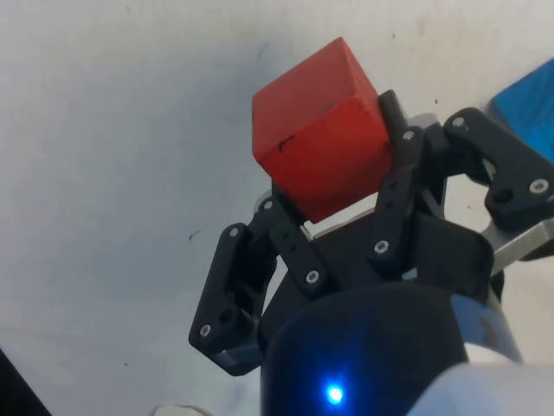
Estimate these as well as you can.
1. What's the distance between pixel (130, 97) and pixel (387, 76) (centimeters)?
About 17.1 cm, straight-line.
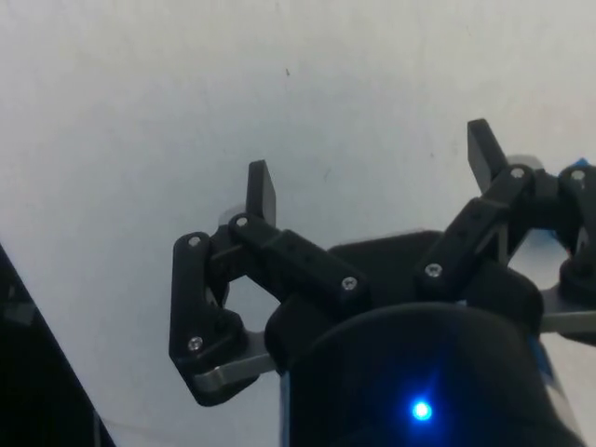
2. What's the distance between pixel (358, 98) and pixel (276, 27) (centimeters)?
About 7.6 cm, straight-line.
